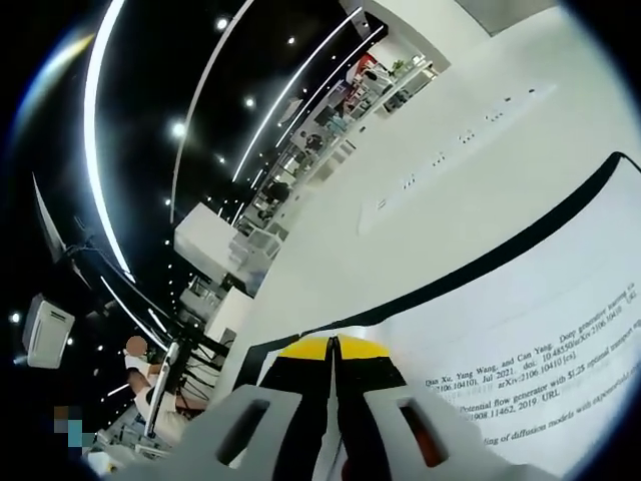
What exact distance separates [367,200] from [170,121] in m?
3.27

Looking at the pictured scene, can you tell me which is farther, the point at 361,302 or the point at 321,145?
the point at 321,145

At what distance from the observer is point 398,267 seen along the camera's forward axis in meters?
0.14

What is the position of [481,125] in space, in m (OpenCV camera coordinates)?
(0.150, -0.117, 0.142)

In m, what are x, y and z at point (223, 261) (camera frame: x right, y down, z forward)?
(-2.084, 0.322, 3.860)

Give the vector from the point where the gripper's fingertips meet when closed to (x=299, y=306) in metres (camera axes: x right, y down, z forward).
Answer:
(-0.039, 0.013, 0.125)

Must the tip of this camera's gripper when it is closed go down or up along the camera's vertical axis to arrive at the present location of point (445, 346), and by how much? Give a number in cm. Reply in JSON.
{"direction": "up", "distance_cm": 2.1}

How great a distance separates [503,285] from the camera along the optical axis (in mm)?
61

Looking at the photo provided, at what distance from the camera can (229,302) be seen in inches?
67.27

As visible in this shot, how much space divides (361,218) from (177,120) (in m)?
3.35

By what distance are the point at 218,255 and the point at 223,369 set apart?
400.1cm

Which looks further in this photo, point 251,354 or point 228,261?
point 228,261

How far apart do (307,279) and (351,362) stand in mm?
211

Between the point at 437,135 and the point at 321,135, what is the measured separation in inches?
214.70

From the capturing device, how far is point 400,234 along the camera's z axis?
16.7 cm

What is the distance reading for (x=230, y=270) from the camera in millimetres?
3837

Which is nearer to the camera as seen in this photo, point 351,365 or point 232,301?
point 351,365

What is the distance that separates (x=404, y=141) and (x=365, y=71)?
4.24 metres

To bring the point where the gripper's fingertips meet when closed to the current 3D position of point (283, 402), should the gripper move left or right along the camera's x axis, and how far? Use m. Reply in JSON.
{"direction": "left", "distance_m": 0.018}

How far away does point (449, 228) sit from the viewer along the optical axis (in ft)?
0.40

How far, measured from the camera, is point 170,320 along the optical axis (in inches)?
18.08

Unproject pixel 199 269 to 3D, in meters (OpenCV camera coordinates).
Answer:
(-2.839, 0.534, 4.045)

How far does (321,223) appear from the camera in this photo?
0.43 m

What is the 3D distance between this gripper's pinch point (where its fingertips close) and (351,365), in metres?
0.05

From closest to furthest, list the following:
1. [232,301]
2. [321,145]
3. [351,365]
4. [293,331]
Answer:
1. [351,365]
2. [293,331]
3. [232,301]
4. [321,145]

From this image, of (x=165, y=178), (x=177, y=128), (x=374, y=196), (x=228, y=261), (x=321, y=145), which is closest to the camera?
(x=374, y=196)

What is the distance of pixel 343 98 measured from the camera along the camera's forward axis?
389.2 centimetres
